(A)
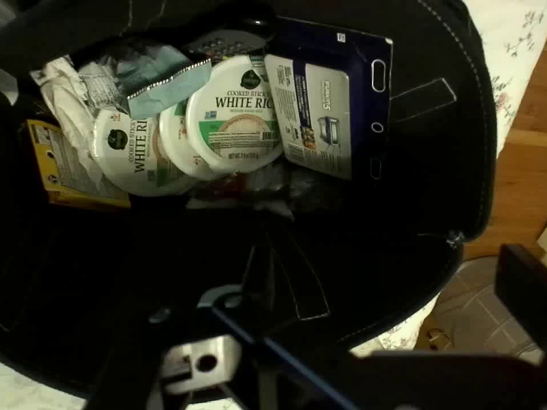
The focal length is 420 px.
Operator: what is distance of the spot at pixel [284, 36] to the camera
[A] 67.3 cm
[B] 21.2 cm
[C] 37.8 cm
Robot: C
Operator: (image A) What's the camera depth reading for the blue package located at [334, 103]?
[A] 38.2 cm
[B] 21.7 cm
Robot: A
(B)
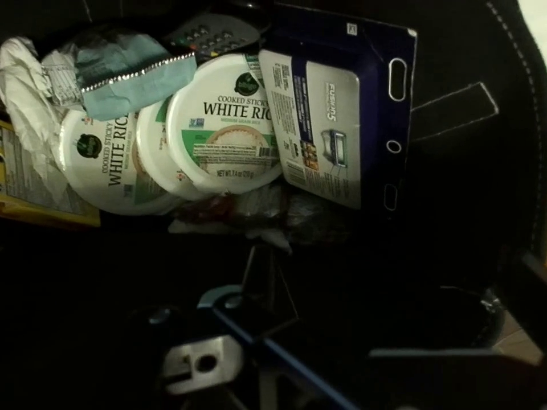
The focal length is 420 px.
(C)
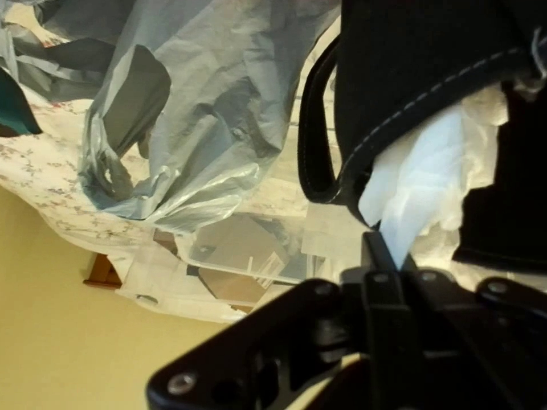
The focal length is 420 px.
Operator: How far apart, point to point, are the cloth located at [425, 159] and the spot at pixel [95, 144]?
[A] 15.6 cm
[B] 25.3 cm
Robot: B
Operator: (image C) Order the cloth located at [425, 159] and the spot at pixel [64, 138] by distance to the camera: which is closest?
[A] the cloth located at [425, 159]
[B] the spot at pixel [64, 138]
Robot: A
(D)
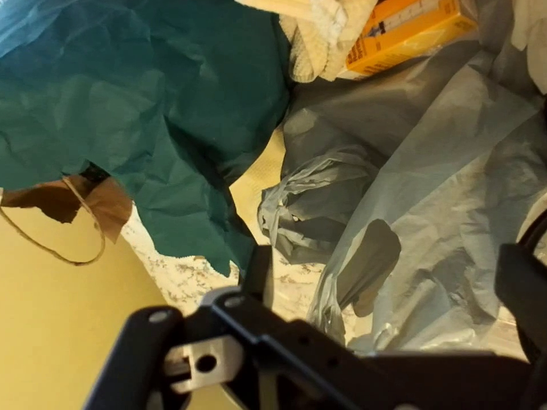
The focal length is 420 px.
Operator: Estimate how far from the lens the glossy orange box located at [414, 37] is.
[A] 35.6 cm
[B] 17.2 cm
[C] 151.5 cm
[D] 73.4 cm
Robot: A
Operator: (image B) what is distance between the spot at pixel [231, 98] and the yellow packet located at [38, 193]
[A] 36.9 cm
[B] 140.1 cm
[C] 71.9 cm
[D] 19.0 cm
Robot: D
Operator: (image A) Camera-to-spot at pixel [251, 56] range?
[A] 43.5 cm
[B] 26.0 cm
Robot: A
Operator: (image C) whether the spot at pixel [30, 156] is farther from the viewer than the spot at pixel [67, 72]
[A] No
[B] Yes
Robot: B
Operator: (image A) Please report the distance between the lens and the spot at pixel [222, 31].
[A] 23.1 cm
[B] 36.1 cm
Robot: B
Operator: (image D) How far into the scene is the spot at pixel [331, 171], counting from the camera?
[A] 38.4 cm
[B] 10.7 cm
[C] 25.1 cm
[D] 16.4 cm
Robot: A
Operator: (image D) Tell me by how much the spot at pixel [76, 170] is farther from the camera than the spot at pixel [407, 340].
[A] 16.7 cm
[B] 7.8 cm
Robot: B
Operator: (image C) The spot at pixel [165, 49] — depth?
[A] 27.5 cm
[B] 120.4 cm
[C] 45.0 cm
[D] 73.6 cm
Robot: A
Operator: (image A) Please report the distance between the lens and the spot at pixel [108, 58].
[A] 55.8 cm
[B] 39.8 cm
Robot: B
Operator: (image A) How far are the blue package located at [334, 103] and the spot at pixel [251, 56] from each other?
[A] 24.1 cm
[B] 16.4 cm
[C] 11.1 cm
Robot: C
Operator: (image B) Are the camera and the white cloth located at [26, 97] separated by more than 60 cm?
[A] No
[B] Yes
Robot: A
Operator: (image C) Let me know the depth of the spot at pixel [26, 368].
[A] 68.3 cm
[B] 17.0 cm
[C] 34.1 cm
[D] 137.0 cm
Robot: D
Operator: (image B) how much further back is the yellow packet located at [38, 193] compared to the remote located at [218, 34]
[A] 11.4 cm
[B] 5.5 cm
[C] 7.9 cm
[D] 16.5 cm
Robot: C
